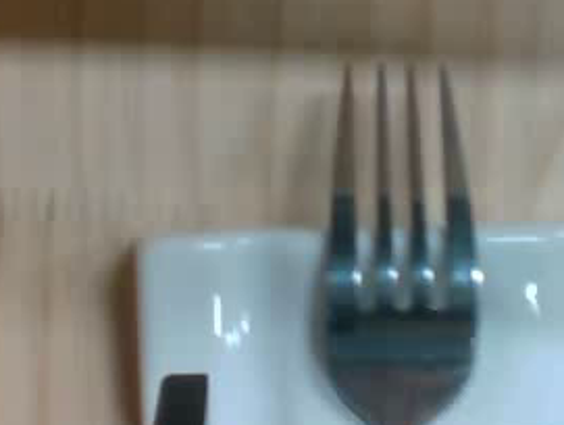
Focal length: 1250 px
Give the depth of point [221, 386] relative to the camera. Roughly is fine. Answer in a sentence.
=> Point [221, 386] sits about 236 mm away.
Give the depth of point [103, 203] relative to the camera. Roughly is fine. Answer in a sentence.
=> Point [103, 203] sits about 253 mm away.
Give the depth of point [519, 267] relative to the camera. Roughly is fine. Answer in a sentence.
=> Point [519, 267] sits about 231 mm away.
Give the depth of point [244, 423] relative to the camera. Roughly is fine. Answer in a sentence.
=> Point [244, 423] sits about 237 mm away.
